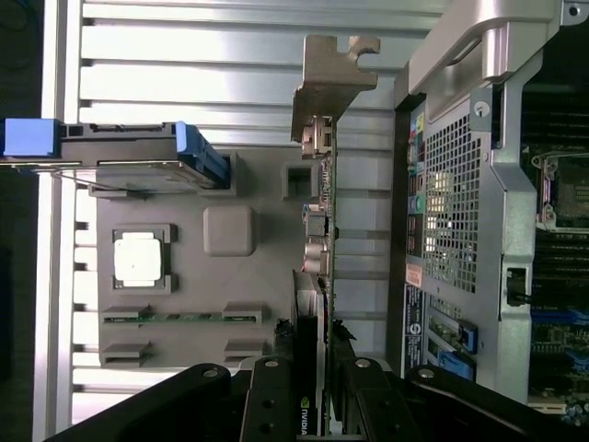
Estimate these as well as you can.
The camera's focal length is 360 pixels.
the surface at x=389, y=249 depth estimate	33.7 centimetres.
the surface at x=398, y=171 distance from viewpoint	33.5 centimetres.
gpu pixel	x=321, y=229
